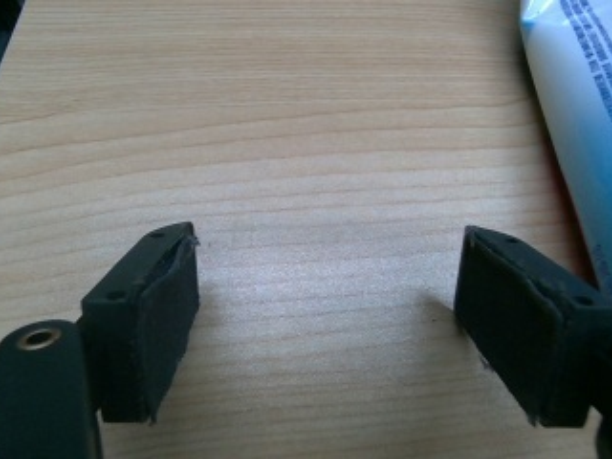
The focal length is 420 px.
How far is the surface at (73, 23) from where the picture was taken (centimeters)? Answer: 15.5 cm
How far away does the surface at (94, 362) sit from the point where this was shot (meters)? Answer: 0.063 m
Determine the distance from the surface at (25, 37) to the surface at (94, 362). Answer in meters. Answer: 0.146 m
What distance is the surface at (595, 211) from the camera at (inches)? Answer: 4.2 in
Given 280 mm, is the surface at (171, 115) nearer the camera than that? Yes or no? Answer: yes
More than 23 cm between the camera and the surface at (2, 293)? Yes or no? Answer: no
